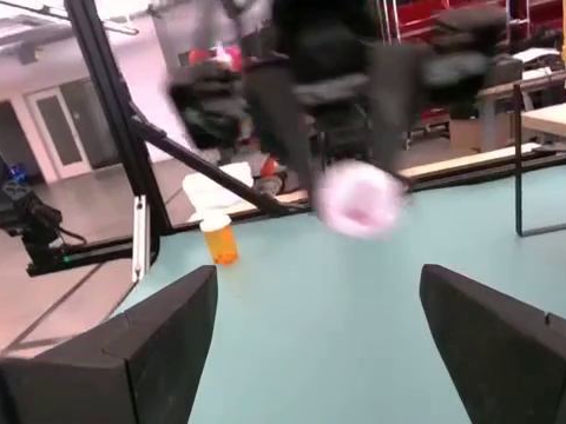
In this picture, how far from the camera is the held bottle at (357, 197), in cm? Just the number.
17.2

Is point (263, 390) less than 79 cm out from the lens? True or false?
true

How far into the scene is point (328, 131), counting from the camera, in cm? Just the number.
23.6

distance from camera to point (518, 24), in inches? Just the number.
143.7

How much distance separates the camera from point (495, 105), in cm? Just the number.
246.8

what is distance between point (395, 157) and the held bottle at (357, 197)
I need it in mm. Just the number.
38

